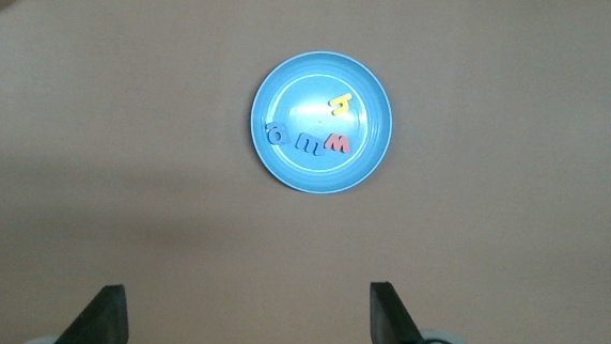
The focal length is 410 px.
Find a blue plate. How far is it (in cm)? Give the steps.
Location: (323, 122)
Endpoints: (312, 52), (330, 192)
Size in the image = √((330 - 312)² + (192 - 52)²) = 141 px
True size ≈ 19.7 cm
Distance = focal length × true size / size in the image = 410 × 19.7 / 141 = 57.3 cm
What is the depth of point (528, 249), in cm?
61.8
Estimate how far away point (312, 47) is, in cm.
59.4
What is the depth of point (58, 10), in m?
0.571
